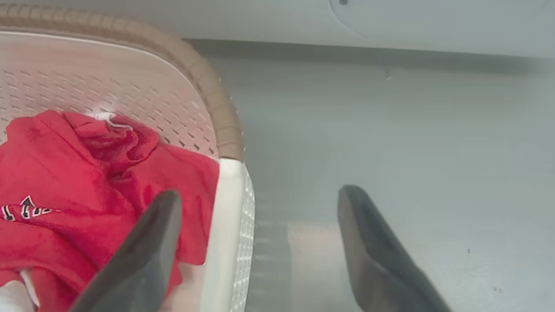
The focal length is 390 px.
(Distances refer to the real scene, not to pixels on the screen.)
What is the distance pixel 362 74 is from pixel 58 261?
0.20 m

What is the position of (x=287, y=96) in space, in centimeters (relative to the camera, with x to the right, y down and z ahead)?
(0.6, -3.9, 25.9)

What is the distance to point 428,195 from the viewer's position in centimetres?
24.2

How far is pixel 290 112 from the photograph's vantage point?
0.26 meters

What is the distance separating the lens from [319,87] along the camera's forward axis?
0.26 metres

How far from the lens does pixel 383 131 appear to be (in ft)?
0.81

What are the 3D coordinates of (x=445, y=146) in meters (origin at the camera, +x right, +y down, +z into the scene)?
(0.101, -0.005, 0.243)

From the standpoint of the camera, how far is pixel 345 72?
253mm

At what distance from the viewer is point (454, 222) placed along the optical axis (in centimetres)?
23.9

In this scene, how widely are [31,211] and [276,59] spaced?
0.568 ft

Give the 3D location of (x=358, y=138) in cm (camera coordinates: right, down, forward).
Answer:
(5.0, -1.0, 24.7)

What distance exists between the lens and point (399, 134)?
0.805 feet

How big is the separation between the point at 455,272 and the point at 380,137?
0.299 feet

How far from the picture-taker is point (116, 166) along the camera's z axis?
0.699 ft

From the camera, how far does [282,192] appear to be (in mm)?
251

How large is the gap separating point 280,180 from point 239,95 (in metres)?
0.07

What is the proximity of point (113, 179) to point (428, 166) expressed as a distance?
0.611ft
